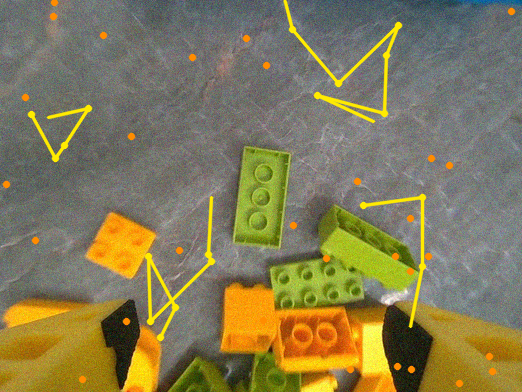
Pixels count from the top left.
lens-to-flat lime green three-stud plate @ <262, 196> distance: 0.21 m
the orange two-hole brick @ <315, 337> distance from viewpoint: 0.20 m
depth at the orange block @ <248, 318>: 0.19 m
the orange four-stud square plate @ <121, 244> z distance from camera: 0.20 m
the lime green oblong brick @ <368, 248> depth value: 0.19 m
